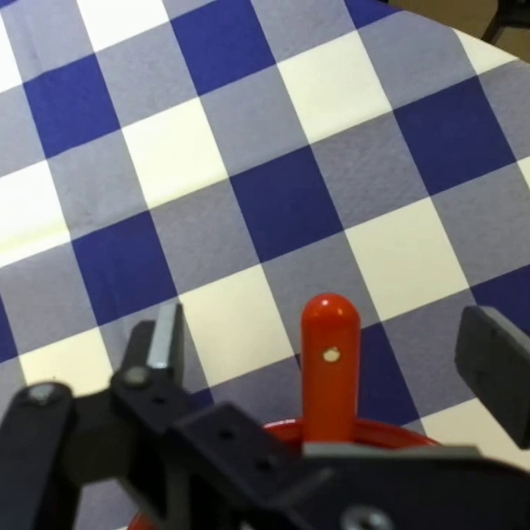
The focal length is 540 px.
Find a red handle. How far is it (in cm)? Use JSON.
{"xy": [330, 326], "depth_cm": 16.1}
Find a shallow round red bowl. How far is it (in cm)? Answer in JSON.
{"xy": [380, 435], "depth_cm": 18.2}
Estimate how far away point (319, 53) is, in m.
0.26
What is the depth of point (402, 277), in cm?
24.1
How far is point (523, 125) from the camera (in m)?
0.24
